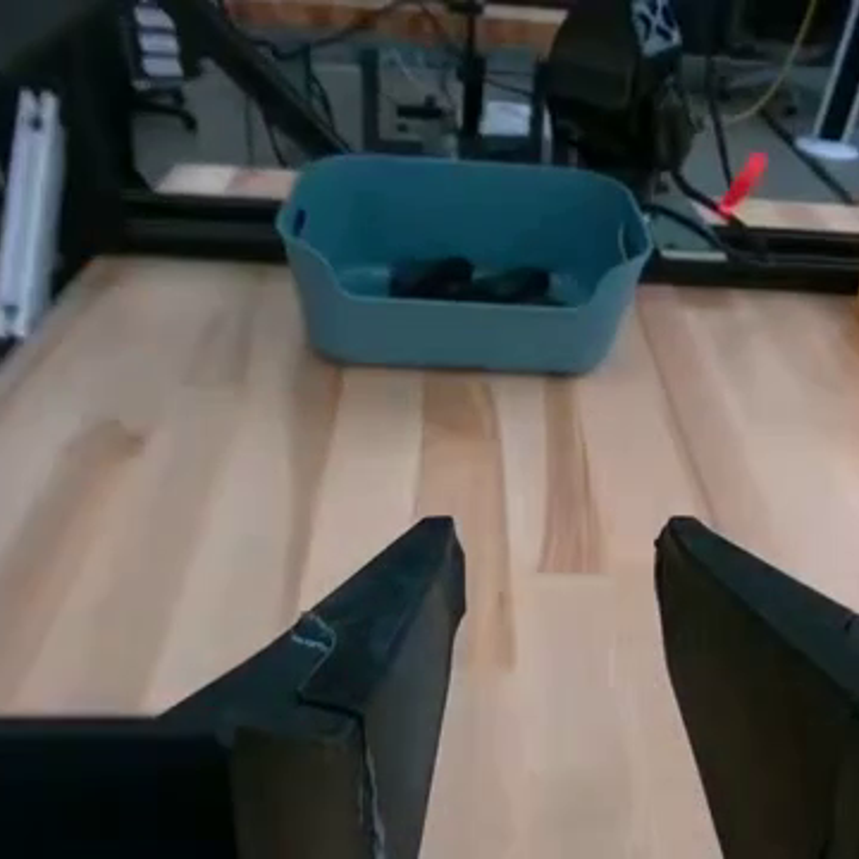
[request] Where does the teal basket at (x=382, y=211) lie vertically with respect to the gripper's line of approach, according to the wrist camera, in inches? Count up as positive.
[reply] 0.2
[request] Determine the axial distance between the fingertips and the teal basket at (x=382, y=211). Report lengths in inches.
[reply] 17.2
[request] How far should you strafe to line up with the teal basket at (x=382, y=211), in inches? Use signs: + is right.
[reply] -3.5
